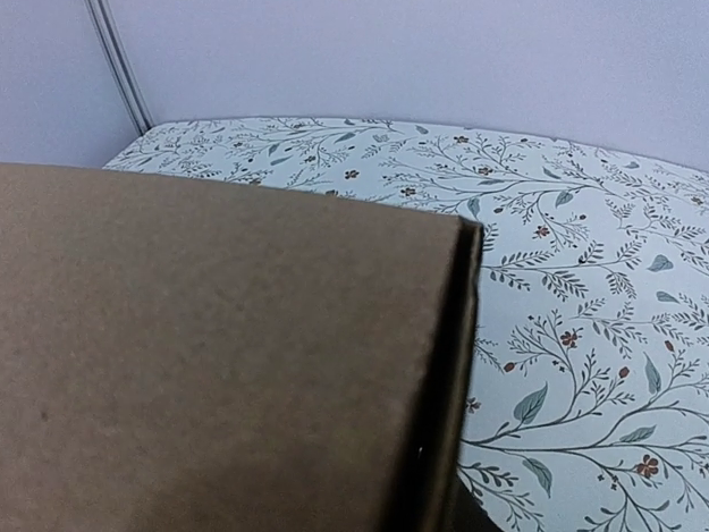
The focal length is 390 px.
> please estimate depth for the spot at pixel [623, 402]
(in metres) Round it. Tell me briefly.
Approximately 0.20 m.
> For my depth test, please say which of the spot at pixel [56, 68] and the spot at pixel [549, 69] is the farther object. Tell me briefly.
Looks like the spot at pixel [56, 68].
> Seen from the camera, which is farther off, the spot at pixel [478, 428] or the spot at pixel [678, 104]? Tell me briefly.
The farther one is the spot at pixel [678, 104].
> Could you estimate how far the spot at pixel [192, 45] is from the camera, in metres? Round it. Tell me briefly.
It's roughly 0.53 m from the lens.
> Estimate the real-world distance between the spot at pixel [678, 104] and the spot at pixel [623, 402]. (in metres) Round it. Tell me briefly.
I'd say 0.36 m.
